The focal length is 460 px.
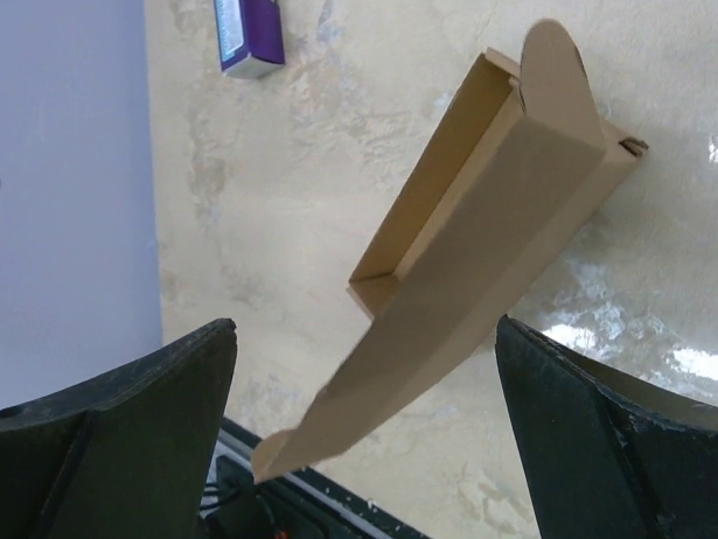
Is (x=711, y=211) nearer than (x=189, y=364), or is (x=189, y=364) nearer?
(x=189, y=364)

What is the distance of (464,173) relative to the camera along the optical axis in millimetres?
310

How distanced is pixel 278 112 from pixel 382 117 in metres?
0.130

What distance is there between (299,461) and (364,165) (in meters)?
0.248

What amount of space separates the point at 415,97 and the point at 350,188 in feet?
0.305

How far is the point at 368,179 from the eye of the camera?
379mm

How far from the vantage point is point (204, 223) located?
557 mm

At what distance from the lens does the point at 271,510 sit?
50.8 centimetres

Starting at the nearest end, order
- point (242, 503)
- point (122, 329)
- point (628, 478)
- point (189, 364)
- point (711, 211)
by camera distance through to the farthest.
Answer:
point (628, 478) → point (189, 364) → point (711, 211) → point (242, 503) → point (122, 329)

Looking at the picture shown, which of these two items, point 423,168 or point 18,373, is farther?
point 18,373

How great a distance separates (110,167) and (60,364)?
0.271 meters

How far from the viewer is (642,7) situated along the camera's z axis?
9.38 inches

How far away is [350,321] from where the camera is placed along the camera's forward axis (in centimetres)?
41.2

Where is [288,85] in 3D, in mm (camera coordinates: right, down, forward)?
(-65, -172, 430)

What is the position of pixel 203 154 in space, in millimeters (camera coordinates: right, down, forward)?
(-182, -135, 541)

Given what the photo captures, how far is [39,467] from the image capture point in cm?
6.1

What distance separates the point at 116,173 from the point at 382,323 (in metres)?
0.604

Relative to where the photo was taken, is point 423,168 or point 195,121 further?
point 195,121

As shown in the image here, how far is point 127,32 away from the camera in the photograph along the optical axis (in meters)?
0.613

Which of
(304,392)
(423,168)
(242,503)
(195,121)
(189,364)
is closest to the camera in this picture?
(189,364)

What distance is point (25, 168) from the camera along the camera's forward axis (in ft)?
1.819

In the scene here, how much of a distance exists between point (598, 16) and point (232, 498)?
0.586 m

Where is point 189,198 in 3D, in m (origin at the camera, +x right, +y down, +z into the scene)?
(-0.211, -0.088, 0.577)
